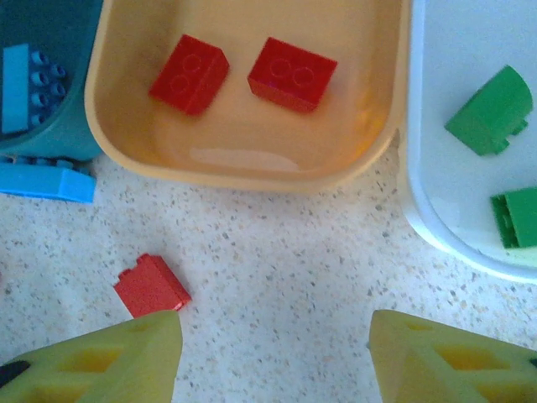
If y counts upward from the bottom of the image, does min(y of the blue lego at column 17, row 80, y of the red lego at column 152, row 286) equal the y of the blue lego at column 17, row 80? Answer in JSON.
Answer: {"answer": "no"}
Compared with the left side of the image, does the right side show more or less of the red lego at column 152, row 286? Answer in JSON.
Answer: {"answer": "less"}
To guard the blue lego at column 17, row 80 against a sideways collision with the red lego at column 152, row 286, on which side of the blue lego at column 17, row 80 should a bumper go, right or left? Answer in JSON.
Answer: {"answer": "right"}
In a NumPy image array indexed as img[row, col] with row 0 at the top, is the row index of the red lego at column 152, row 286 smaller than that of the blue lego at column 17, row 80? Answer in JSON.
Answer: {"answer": "no"}
